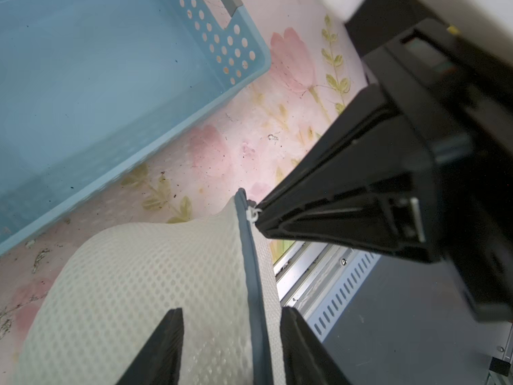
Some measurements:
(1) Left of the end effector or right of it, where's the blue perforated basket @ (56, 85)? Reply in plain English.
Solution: I'd say left.
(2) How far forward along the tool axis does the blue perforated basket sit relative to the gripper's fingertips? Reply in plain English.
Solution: About 8 inches, forward only.
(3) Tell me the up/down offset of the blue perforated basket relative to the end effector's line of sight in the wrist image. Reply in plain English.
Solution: About 3 inches up.
